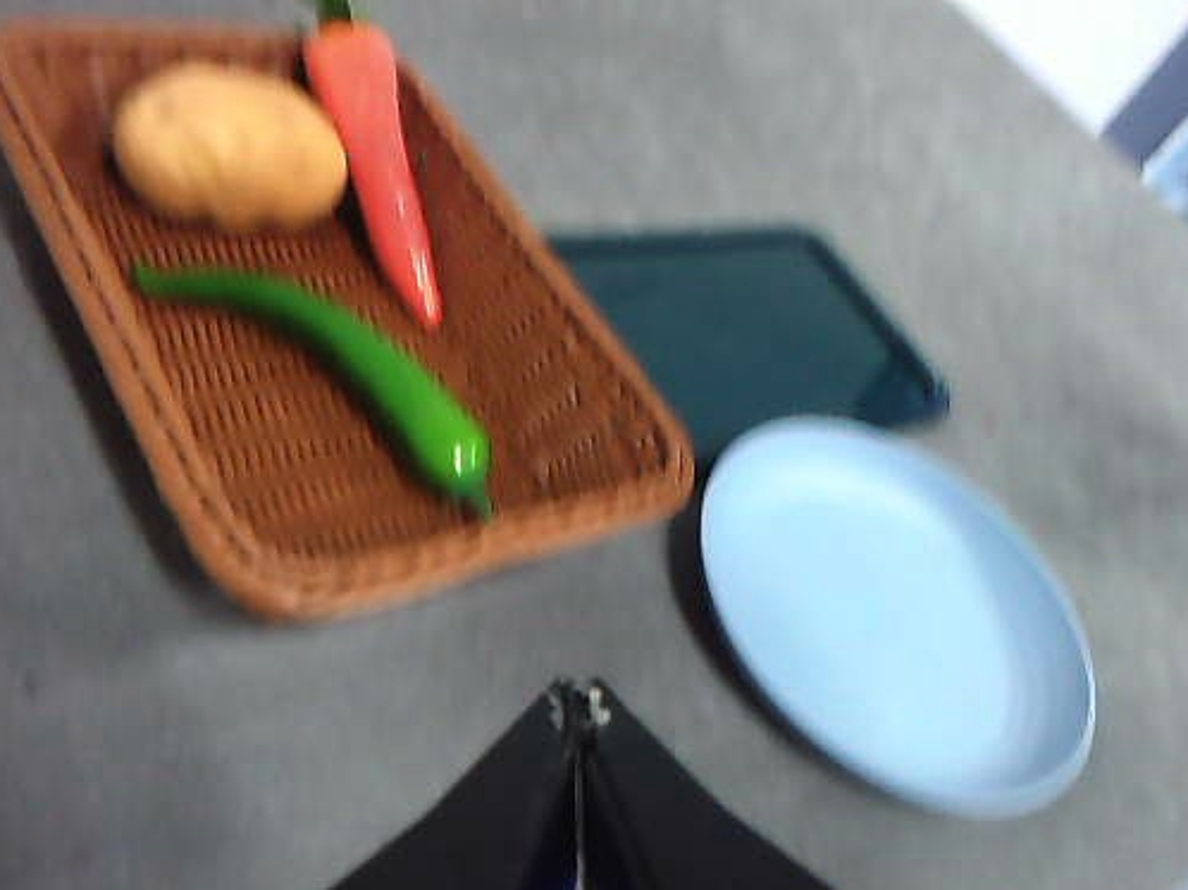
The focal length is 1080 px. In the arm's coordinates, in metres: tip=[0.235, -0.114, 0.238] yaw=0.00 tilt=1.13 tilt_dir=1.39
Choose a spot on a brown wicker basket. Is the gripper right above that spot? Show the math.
Brown wicker basket: pixel (254, 461)
Where the gripper would land: below the image
Offset right in the image ≈ -0.052 m
Offset up in the image ≈ 0.214 m
Image right, in the arm's axes = (cos(yaw), sin(yaw)) = (cos(0.00), sin(0.00)) = (1.000, 0.000)
Image up, in the arm's axes = (-sin(yaw), cos(yaw)) = (0.000, 1.000)
Move = offset right × image right + offset up × image up = -0.052 × (1.000, 0.000) + 0.214 × (0.000, 1.000) = (-0.052, 0.214) m
Goal = tip + move = (0.235, -0.114) + (-0.052, 0.214) = (0.183, 0.100) m
Length of the move = √((-0.052)² + 0.214²) = 0.220 m
Lined up (within 0.02 m)? 0.220 ≥ 0.02, so no
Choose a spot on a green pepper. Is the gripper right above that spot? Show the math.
Green pepper: pixel (339, 361)
Where the gripper would land: below the image
Offset right in the image ≈ -0.030 m
Offset up in the image ≈ 0.256 m
Image right, in the arm's axes = (cos(yaw), sin(yaw)) = (cos(0.00), sin(0.00)) = (1.000, 0.000)
Image up, in the arm's axes = (-sin(yaw), cos(yaw)) = (0.000, 1.000)
Move = offset right × image right + offset up × image up = -0.030 × (1.000, 0.000) + 0.256 × (0.000, 1.000) = (-0.030, 0.256) m
Goal = tip + move = (0.235, -0.114) + (-0.030, 0.256) = (0.205, 0.142) m
Length of the move = √((-0.030)² + 0.256²) = 0.258 m
Lined up (within 0.02 m)? 0.258 ≥ 0.02, so no
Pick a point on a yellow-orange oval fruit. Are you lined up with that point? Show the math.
Yellow-orange oval fruit: pixel (230, 146)
Where the gripper would land: below the image
Offset right in the image ≈ -0.089 m
Offset up in the image ≈ 0.325 m
Image right, in the arm's axes = (cos(yaw), sin(yaw)) = (cos(0.00), sin(0.00)) = (1.000, 0.000)
Image up, in the arm's axes = (-sin(yaw), cos(yaw)) = (0.000, 1.000)
Move = offset right × image right + offset up × image up = -0.089 × (1.000, 0.000) + 0.325 × (0.000, 1.000) = (-0.089, 0.325) m
Goal = tip + move = (0.235, -0.114) + (-0.089, 0.325) = (0.146, 0.211) m
Length of the move = √((-0.089)² + 0.325²) = 0.337 m
Lined up (within 0.02 m)? 0.337 ≥ 0.02, so no
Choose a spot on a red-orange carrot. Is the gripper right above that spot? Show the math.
Red-orange carrot: pixel (375, 156)
Where the gripper would land: below the image
Offset right in the image ≈ -0.034 m
Offset up in the image ≈ 0.360 m
Image right, in the arm's axes = (cos(yaw), sin(yaw)) = (cos(0.00), sin(0.00)) = (1.000, 0.000)
Image up, in the arm's axes = (-sin(yaw), cos(yaw)) = (0.000, 1.000)
Move = offset right × image right + offset up × image up = -0.034 × (1.000, 0.000) + 0.360 × (0.000, 1.000) = (-0.034, 0.360) m
Goal = tip + move = (0.235, -0.114) + (-0.034, 0.360) = (0.201, 0.246) m
Length of the move = √((-0.034)² + 0.360²) = 0.362 m
Lined up (within 0.02 m)? 0.362 ≥ 0.02, so no
